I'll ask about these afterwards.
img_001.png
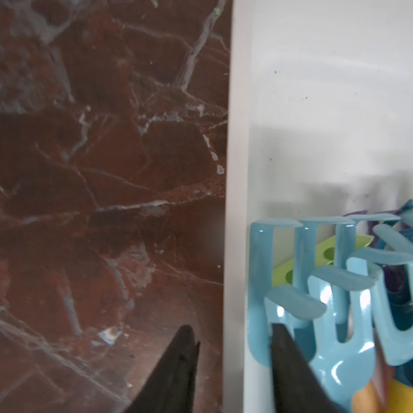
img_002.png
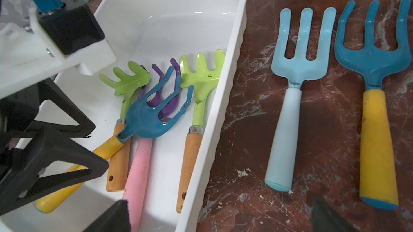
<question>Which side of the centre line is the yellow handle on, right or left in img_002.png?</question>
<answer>Right.</answer>
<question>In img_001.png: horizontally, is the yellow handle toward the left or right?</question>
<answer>Right.</answer>
